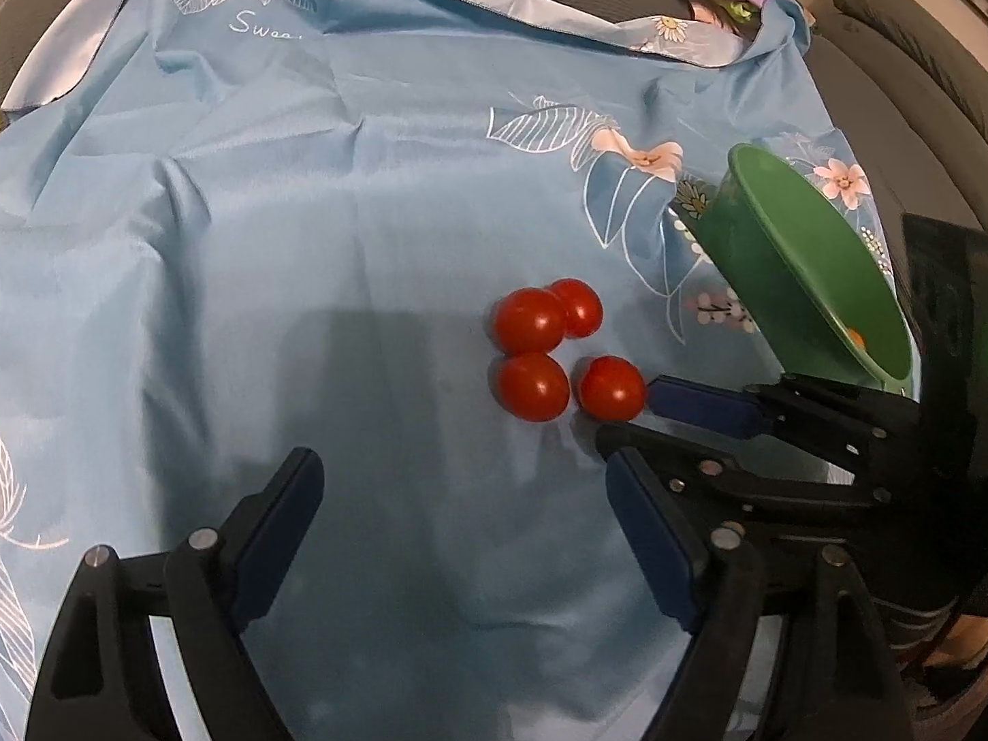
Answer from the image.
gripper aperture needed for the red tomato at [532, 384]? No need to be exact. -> about 0.03 m
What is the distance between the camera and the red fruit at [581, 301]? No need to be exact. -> about 0.19 m
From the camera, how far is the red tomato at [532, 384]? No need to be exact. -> about 0.16 m
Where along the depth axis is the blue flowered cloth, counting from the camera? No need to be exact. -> about 0.19 m
